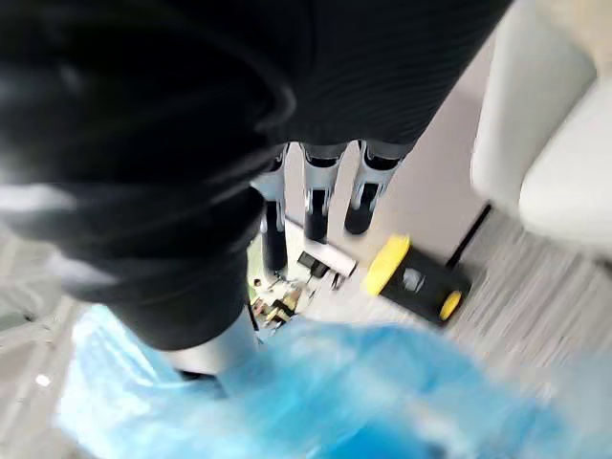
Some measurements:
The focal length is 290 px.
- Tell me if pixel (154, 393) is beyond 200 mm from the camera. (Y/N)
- N
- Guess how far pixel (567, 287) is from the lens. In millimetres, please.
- 842 mm
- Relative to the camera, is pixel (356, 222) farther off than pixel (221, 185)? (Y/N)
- Y
